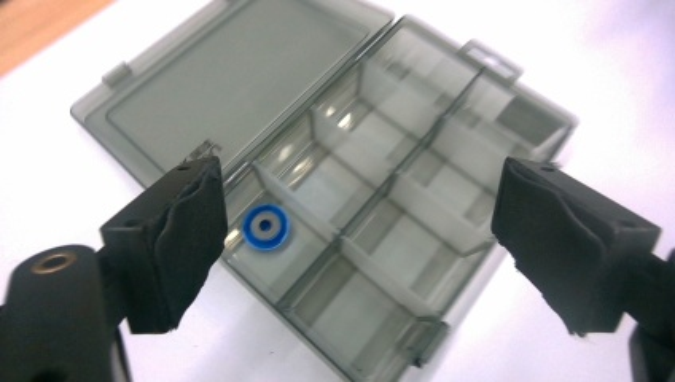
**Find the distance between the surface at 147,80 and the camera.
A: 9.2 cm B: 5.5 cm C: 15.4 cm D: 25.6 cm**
D: 25.6 cm

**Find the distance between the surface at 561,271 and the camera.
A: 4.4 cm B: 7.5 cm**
B: 7.5 cm

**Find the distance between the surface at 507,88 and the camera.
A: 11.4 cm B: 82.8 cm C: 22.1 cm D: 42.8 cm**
C: 22.1 cm

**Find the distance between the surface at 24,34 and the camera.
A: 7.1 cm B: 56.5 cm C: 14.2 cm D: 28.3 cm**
D: 28.3 cm

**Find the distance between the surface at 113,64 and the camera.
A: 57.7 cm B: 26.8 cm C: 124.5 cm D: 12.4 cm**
B: 26.8 cm

